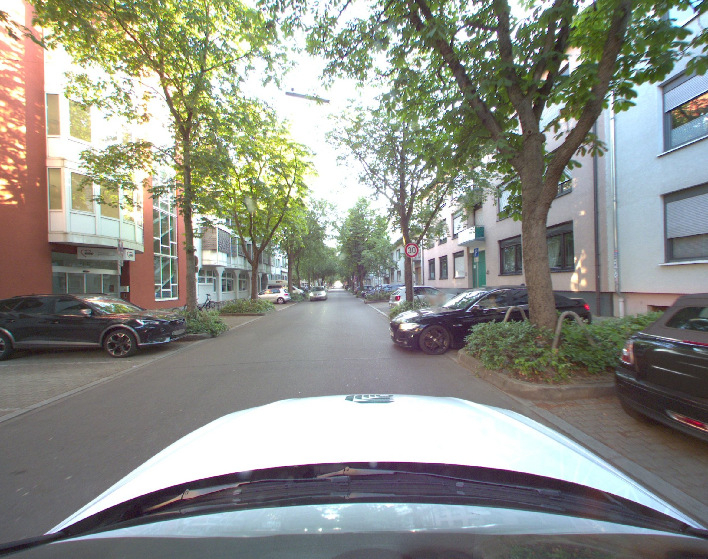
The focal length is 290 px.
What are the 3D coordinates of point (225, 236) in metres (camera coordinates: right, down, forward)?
(-10.90, -3.64, 25.75)

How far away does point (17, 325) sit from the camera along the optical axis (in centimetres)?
722

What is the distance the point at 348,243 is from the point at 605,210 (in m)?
30.1

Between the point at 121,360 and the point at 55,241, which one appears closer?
the point at 121,360

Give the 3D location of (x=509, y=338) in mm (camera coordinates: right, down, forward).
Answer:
(2557, 945, 4671)

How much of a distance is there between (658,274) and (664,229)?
1224 mm

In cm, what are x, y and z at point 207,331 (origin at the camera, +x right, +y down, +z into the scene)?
(-476, 167, 982)

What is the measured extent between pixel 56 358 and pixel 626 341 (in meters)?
10.9

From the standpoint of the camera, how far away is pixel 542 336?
4.33 m

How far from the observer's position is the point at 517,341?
490 cm

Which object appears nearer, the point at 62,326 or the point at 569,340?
the point at 569,340

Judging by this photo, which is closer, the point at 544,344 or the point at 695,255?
the point at 544,344

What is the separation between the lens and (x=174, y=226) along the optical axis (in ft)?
77.4

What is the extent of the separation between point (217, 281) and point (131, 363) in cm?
2186

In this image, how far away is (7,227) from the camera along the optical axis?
10396 mm

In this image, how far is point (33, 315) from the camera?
285 inches

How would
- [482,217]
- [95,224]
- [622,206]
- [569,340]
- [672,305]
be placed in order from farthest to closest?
[482,217], [95,224], [622,206], [569,340], [672,305]

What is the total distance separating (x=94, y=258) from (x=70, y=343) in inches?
313

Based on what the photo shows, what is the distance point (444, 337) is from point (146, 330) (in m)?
7.20

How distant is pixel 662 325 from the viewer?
2.73m

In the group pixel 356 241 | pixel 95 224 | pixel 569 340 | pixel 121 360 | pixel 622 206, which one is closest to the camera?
pixel 569 340

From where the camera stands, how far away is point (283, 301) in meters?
28.2

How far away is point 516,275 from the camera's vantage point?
14525mm
